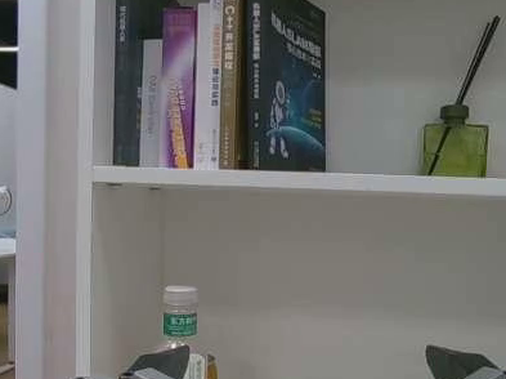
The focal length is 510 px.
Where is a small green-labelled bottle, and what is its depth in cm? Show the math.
Position in the image: (453, 142)
Edges: (422, 139), (486, 141)
Span in the image = √((486 - 422)² + (141 - 139)²) = 64 px
Physical span ≈ 9.0 cm
Distance = focal length · physical span / span in the image = 510 · 9.0 / 64 = 71.7 cm
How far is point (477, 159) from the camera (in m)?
0.72
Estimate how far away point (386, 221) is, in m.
0.78
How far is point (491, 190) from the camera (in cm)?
45.9
